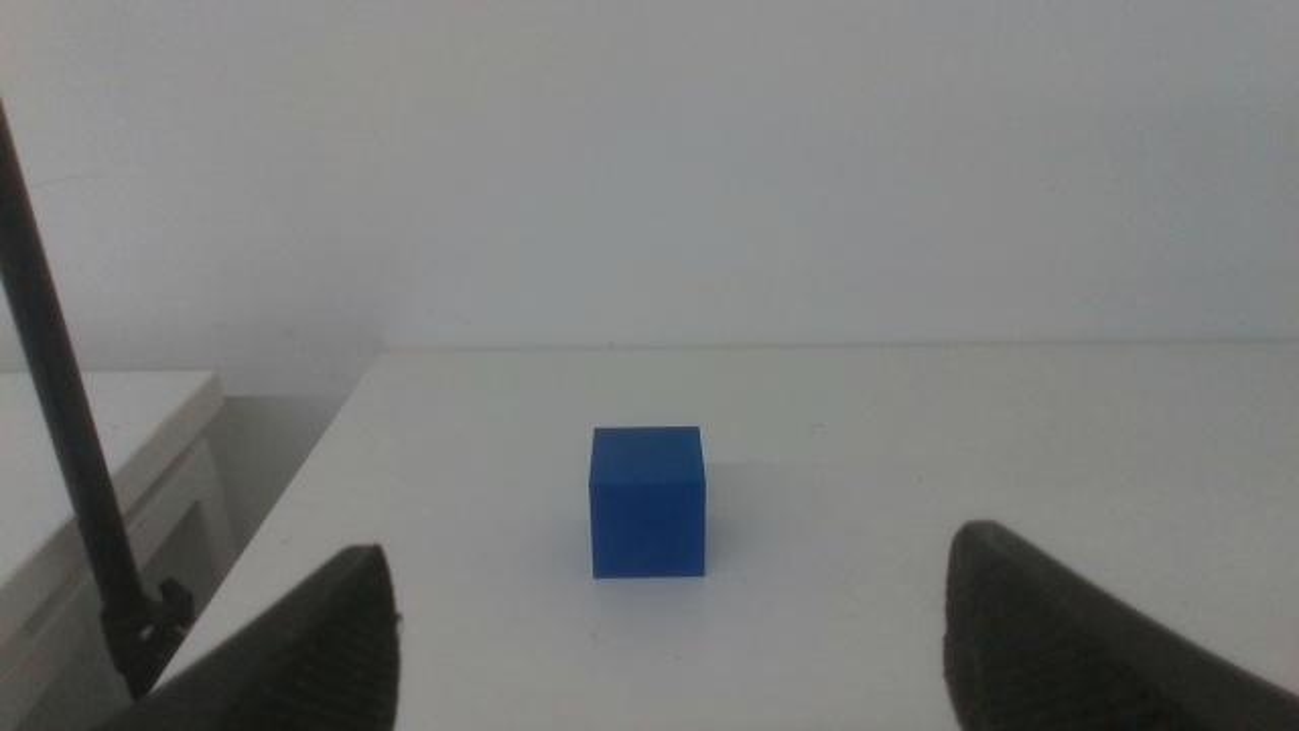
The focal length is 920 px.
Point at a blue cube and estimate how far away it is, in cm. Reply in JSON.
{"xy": [648, 500], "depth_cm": 40.2}
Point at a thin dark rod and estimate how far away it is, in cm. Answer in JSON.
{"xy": [74, 407], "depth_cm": 42.8}
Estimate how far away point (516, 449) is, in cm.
53.6
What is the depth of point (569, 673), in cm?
37.0
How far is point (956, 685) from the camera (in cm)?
11.6
